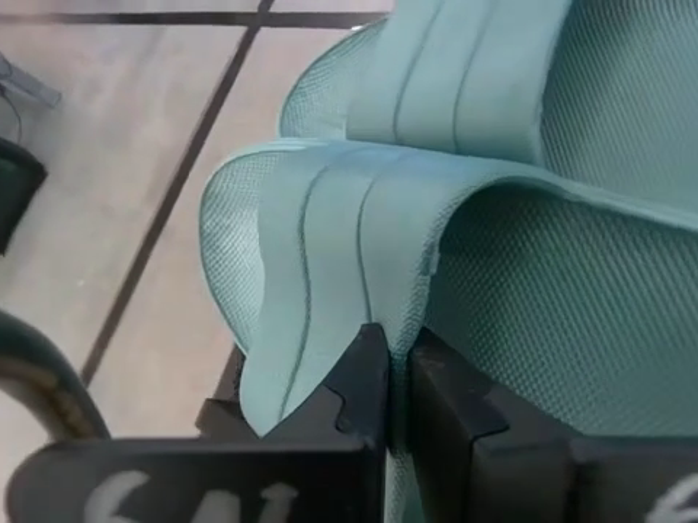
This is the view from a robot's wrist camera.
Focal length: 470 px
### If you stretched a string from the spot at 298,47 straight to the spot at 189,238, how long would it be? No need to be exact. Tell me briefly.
Somewhere around 79 centimeters.

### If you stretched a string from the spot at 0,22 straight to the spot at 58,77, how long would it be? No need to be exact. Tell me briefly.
Somewhere around 91 centimeters.

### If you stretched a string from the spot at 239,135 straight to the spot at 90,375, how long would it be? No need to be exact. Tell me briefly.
Somewhere around 100 centimeters.

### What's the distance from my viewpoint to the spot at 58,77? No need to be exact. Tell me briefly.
The spot at 58,77 sits about 235 centimeters away.

